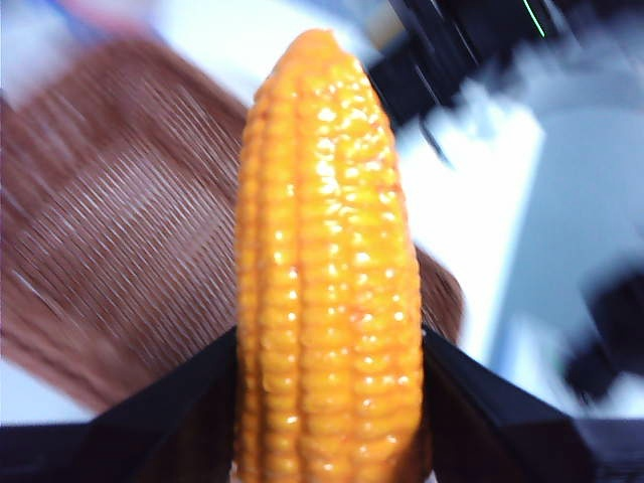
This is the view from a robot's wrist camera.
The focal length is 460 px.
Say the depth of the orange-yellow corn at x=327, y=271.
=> 11.3 cm
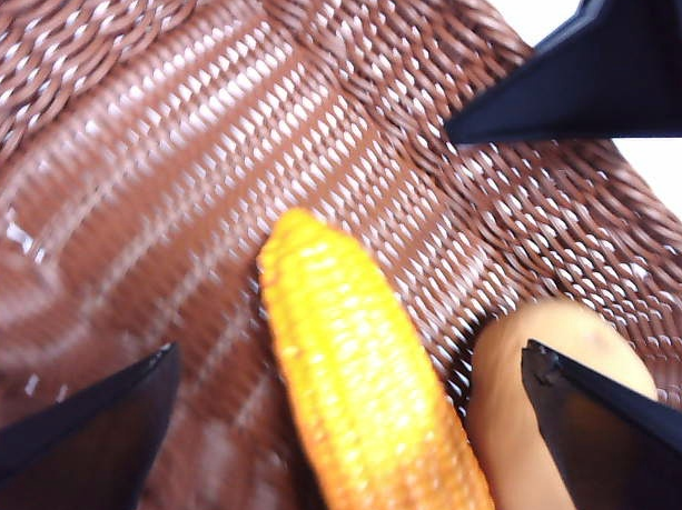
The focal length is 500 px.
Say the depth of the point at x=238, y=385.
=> 18.3 cm
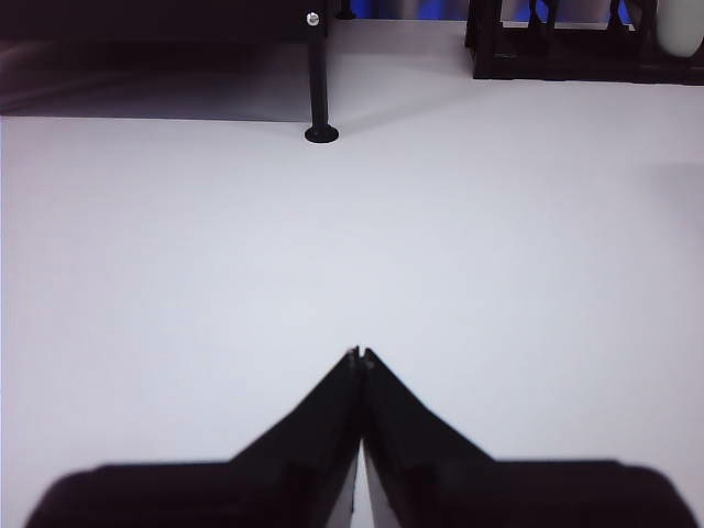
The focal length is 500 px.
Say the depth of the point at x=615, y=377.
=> 24.3 cm
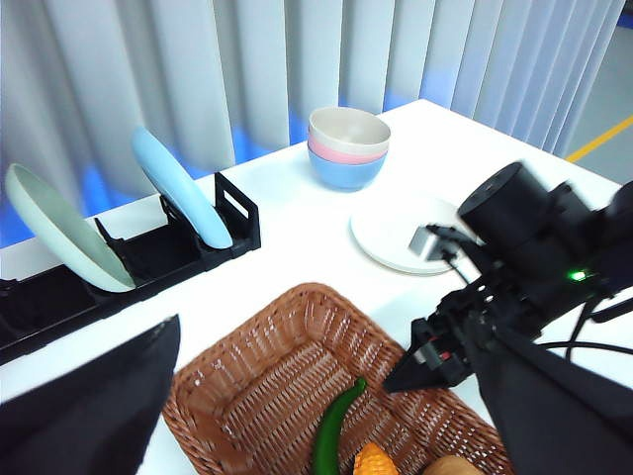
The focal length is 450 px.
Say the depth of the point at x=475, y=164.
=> 94.5 cm
